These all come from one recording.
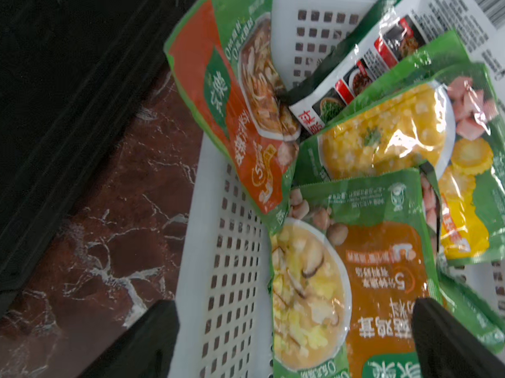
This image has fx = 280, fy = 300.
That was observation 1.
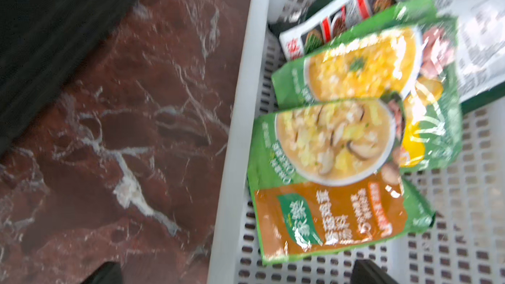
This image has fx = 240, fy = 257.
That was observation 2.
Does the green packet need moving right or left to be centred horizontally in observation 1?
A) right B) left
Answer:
B
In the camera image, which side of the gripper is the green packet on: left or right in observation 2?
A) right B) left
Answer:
A
